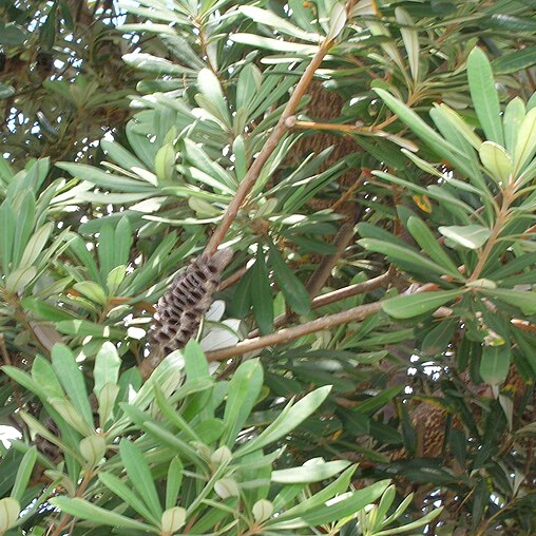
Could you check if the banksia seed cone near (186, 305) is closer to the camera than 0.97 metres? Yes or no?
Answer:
no
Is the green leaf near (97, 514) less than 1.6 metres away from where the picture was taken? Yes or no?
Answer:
yes
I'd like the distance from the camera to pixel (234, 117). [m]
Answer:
1.48 metres
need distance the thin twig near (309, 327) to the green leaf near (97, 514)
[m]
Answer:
0.30 metres
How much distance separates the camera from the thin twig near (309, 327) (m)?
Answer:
1.31 metres
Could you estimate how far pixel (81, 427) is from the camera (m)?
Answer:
1.17 metres
